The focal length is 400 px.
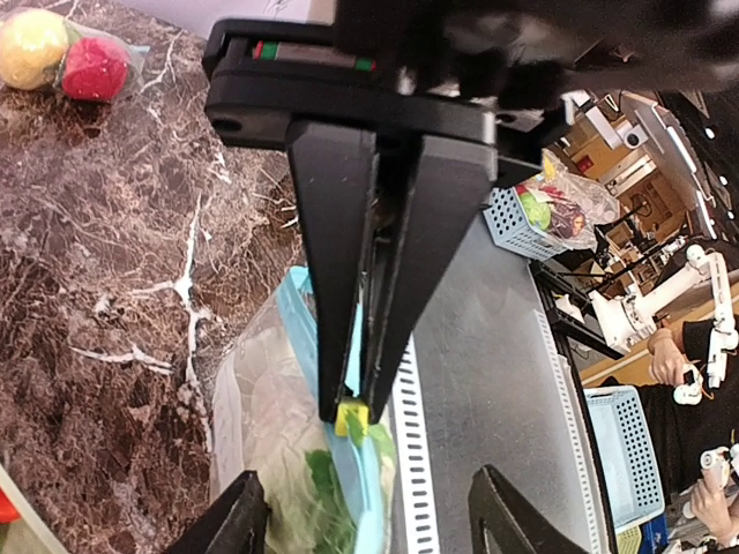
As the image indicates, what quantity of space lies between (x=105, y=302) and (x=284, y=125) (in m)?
0.221

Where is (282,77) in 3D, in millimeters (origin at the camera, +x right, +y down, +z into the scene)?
(-18, -46, 82)

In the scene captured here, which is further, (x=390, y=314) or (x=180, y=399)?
(x=180, y=399)

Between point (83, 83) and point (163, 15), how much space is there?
292mm

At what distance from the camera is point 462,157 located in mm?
88

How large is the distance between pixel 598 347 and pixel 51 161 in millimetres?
1003

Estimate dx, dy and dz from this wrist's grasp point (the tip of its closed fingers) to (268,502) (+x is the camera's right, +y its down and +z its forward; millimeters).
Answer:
(-28, 10, 6)

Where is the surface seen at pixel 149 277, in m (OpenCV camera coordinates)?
(-0.157, -0.001, 0.268)

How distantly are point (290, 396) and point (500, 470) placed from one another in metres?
0.370

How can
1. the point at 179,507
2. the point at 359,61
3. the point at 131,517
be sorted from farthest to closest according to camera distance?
the point at 179,507 → the point at 131,517 → the point at 359,61

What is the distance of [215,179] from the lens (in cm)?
35.9

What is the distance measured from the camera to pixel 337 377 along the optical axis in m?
0.100

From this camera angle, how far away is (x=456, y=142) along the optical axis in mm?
87

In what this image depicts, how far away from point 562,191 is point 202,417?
2.411 ft

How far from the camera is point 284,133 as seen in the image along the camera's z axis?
9.5cm

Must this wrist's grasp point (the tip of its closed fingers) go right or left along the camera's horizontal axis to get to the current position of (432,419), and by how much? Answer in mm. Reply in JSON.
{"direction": "right", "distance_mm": 69}

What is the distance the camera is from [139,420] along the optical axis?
0.213 m

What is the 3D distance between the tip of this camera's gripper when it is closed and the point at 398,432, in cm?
25.9

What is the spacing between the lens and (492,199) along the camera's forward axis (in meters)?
0.697

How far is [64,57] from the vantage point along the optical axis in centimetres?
24.9

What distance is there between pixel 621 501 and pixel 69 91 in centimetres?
110.0

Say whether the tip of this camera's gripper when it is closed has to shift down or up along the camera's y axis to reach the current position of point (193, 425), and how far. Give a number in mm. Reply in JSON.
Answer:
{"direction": "down", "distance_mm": 43}

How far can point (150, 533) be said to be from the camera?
178 mm

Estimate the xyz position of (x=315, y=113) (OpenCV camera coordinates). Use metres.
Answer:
(-0.010, -0.037, 0.084)

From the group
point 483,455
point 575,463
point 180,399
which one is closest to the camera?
point 180,399

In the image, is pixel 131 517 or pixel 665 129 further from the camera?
pixel 665 129

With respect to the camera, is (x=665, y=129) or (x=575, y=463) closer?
(x=665, y=129)
